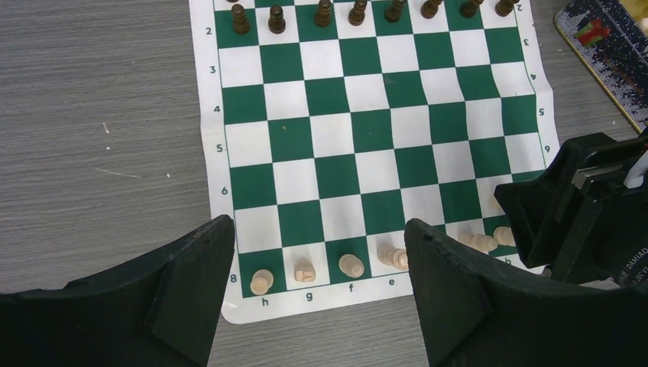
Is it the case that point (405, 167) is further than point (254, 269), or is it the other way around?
point (405, 167)

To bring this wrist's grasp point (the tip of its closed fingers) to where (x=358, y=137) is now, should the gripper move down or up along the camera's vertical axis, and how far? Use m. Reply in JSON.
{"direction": "up", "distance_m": 0.062}

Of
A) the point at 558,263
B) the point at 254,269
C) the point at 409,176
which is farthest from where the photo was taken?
the point at 409,176

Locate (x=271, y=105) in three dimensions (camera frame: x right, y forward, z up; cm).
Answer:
(-4.6, 29.4, 7.2)

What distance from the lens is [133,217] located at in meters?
0.274

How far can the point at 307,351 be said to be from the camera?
0.276 meters

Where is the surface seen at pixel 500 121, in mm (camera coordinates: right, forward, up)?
(169, 315, 62)

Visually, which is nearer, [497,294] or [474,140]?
[497,294]

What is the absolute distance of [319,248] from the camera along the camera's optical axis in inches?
11.24

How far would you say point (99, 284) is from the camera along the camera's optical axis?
0.239ft

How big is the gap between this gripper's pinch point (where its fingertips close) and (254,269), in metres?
0.150

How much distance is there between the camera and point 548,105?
0.320m

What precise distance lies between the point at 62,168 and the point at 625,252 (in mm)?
390

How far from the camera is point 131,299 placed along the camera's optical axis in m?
0.070

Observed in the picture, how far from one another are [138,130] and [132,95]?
3.1 cm

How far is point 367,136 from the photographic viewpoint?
0.300 m

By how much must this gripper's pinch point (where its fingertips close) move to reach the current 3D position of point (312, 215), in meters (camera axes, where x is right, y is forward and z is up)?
(-0.008, 0.138, -0.009)

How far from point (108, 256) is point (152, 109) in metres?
0.128

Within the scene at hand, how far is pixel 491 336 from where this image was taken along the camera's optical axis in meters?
0.072

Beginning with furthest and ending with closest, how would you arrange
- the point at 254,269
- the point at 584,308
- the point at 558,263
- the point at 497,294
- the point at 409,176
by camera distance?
1. the point at 409,176
2. the point at 254,269
3. the point at 558,263
4. the point at 497,294
5. the point at 584,308

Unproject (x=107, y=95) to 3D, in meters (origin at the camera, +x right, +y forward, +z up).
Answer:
(-0.187, 0.283, 0.078)

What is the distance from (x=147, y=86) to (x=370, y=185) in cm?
21.5

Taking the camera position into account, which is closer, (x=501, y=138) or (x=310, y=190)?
(x=310, y=190)

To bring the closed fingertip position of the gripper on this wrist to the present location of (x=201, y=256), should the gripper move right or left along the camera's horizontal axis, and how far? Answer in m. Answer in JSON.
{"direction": "left", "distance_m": 0.038}

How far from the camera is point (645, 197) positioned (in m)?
0.165

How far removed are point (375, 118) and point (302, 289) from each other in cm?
16.5

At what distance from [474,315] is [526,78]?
32.4 cm
